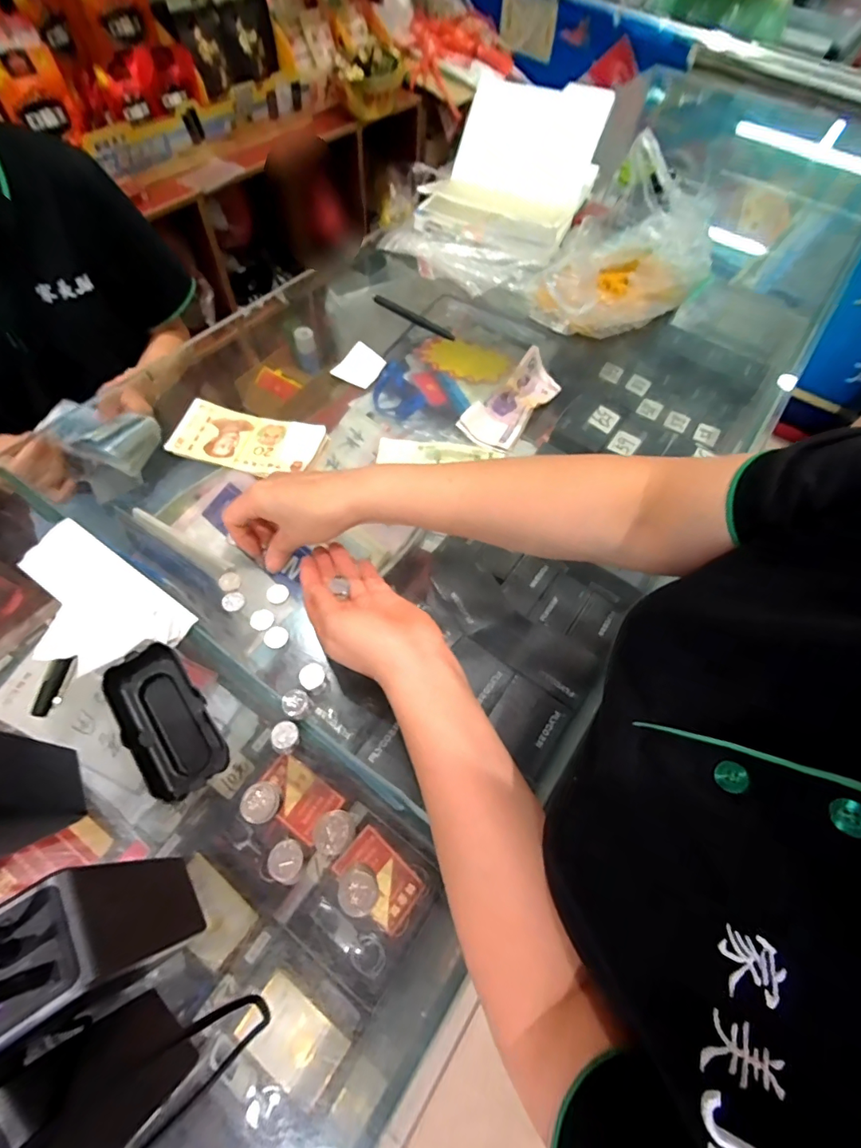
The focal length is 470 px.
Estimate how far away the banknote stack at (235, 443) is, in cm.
48.0
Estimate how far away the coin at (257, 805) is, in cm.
31.5
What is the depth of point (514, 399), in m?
0.498
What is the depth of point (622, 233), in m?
0.519
